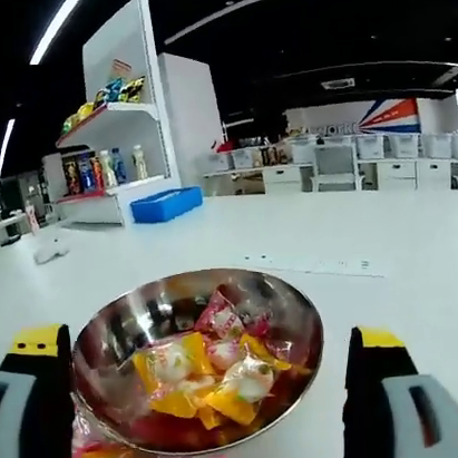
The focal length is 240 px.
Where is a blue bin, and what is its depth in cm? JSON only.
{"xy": [168, 204], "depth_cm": 90.0}
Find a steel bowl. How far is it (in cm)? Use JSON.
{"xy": [104, 333], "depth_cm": 19.0}
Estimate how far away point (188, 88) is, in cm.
293.1
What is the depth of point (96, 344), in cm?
17.6
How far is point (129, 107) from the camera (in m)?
0.948
